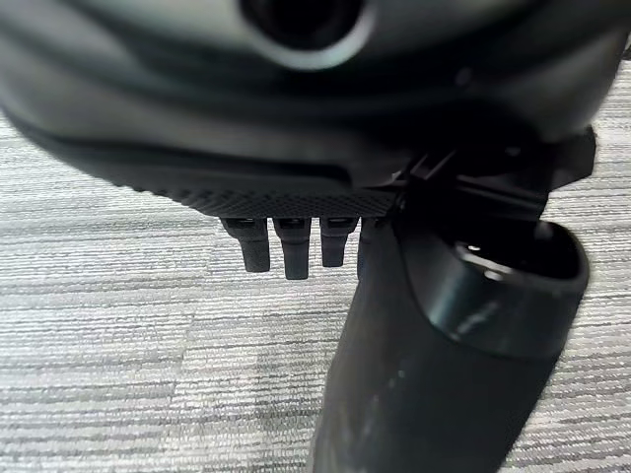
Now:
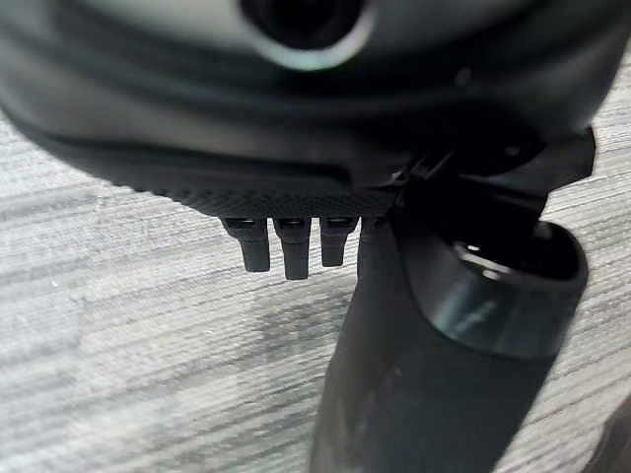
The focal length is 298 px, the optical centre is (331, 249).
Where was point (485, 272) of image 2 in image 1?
on the gripper
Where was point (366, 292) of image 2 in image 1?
on the gripper
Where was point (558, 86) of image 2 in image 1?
on the gripper
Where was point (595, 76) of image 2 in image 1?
on the gripper
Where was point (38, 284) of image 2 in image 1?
[161, 296]
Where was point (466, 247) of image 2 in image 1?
on the gripper
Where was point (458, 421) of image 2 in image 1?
on the gripper
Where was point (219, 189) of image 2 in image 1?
on the gripper
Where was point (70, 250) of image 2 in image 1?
[190, 270]
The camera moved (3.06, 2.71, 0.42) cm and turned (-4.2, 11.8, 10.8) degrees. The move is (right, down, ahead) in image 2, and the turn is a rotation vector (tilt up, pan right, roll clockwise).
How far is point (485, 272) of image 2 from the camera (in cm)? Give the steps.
Same point in image 1: it moves with the camera, so can't triangulate
Estimated depth ≈ 5.0 cm
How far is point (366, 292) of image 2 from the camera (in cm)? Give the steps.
Same point in image 1: it moves with the camera, so can't triangulate
Estimated depth ≈ 7.2 cm
